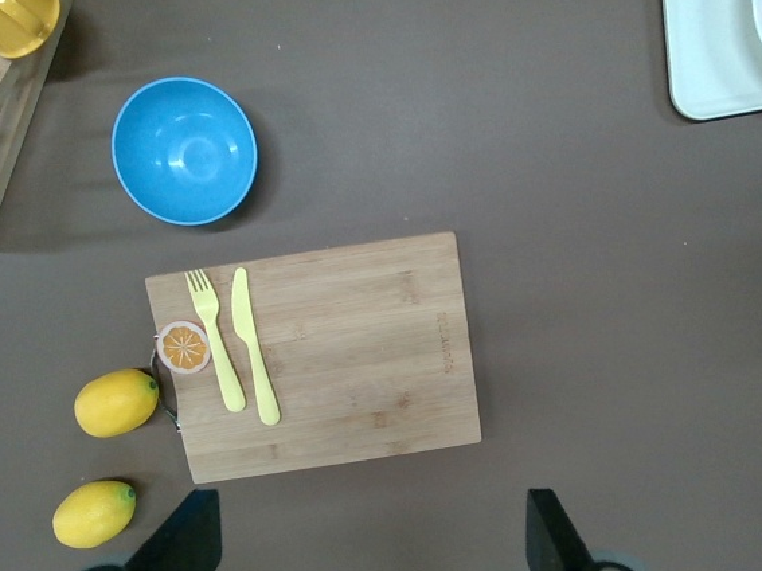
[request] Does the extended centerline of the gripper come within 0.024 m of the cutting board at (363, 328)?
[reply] No
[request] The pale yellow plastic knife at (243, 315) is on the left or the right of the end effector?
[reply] Left
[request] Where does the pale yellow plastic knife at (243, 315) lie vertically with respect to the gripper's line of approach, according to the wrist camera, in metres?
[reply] Up by 0.017 m
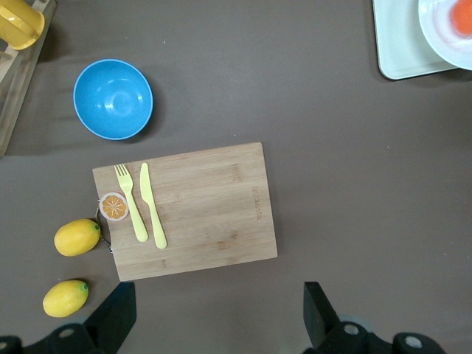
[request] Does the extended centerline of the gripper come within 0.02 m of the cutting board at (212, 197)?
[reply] No
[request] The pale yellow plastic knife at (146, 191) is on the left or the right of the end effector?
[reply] Left
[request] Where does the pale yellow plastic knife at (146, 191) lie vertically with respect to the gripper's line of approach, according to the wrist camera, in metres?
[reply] Up by 0.006 m
